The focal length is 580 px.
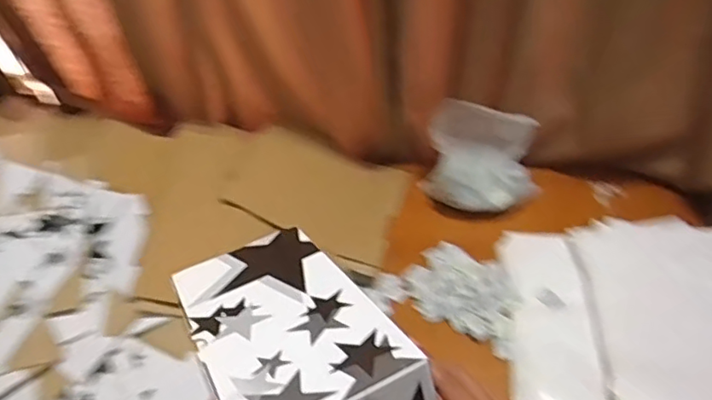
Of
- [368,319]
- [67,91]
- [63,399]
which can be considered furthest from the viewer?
[67,91]

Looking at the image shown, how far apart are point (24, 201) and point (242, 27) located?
487 millimetres

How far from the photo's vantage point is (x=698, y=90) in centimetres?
119.5

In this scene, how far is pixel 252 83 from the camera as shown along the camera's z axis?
44.84 inches

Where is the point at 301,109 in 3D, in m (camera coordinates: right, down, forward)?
(-0.109, -0.179, 1.149)

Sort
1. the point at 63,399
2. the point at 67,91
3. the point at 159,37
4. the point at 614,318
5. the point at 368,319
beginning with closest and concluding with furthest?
the point at 368,319, the point at 63,399, the point at 614,318, the point at 159,37, the point at 67,91

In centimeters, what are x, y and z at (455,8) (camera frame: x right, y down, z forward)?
(17.4, -33.4, 100.8)

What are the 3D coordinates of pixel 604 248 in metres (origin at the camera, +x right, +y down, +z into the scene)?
(0.443, 0.087, 1.019)

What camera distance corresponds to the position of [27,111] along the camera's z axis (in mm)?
1289

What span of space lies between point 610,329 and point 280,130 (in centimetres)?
72.7

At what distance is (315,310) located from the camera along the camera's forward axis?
1.651 ft

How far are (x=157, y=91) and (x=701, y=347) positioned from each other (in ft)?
3.750

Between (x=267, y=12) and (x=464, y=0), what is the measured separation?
0.340 meters

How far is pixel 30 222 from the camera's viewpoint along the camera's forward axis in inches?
37.78

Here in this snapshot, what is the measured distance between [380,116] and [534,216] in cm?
38.2

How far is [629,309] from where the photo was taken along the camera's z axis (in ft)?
3.065

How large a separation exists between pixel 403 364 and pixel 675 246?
77.9cm

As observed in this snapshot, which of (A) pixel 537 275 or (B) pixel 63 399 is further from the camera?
(A) pixel 537 275

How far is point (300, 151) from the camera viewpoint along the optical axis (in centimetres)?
120.4

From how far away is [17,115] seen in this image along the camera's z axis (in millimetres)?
1274

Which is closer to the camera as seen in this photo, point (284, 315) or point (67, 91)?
point (284, 315)

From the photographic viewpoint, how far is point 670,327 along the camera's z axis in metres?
0.904

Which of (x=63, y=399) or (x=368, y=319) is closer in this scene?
(x=368, y=319)
